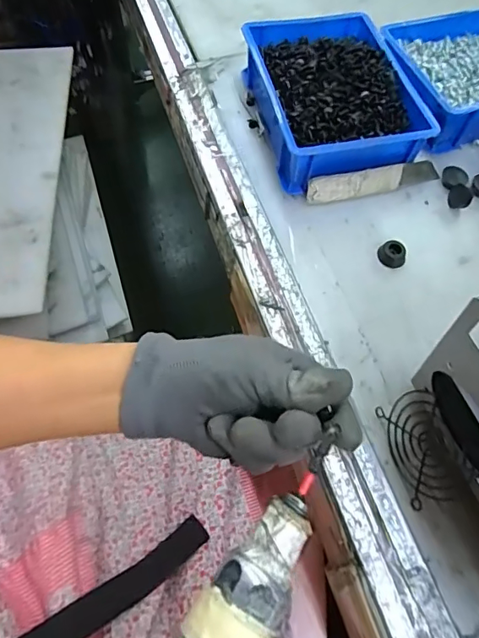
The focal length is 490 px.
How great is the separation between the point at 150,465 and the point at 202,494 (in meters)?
0.053

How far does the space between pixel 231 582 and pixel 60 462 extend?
0.743ft

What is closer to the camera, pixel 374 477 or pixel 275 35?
pixel 374 477

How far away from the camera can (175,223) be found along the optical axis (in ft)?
4.227

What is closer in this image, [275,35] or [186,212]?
[275,35]

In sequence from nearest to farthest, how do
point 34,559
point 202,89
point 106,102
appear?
point 34,559 < point 202,89 < point 106,102

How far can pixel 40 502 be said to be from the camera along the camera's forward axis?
0.419 m

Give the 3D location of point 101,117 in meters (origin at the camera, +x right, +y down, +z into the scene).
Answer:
(-0.391, -0.578, 1.297)

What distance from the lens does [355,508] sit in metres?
0.353

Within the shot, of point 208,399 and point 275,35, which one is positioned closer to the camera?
point 208,399

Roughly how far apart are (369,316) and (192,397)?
18.1 centimetres

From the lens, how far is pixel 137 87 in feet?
4.610

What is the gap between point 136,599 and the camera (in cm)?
41.4

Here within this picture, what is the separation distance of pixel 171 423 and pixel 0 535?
0.204 meters

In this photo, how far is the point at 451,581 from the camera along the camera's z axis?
34.0 cm

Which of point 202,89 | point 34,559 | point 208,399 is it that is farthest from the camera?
point 202,89

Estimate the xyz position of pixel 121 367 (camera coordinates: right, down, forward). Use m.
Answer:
(-0.074, 0.026, 0.320)

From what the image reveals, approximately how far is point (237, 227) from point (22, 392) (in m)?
0.219

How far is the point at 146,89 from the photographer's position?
1.410 meters

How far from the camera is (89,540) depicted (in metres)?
0.442

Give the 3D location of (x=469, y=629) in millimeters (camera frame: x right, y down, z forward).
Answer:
(137, 177, 330)

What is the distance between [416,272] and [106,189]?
1.312m

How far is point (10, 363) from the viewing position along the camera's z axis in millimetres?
324
